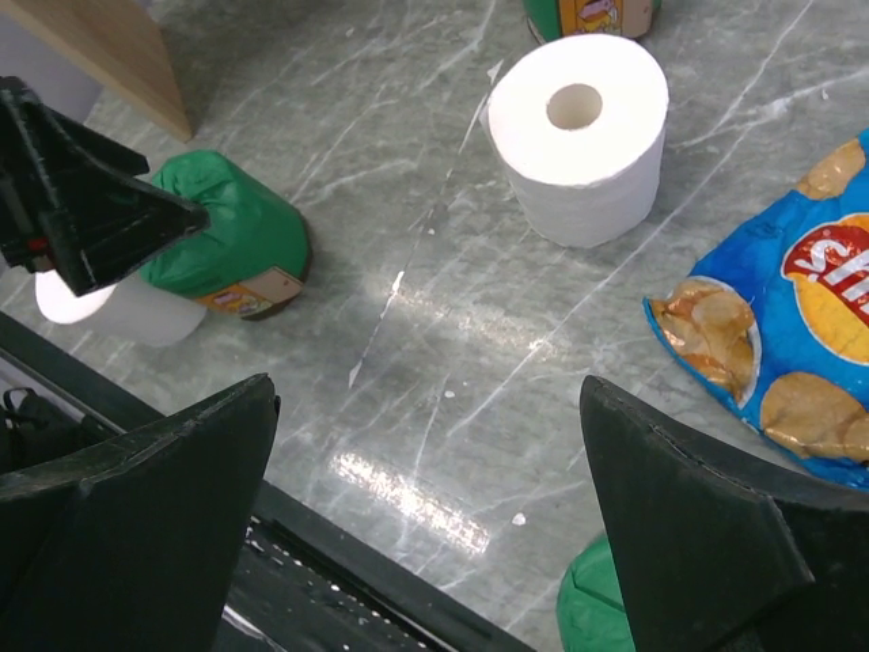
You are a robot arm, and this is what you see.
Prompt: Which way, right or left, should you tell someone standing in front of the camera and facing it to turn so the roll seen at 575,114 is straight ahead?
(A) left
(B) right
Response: (A) left

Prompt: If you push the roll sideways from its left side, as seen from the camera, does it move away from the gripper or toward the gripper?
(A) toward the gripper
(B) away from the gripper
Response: (B) away from the gripper

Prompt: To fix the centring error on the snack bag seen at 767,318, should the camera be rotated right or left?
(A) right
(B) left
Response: (A) right

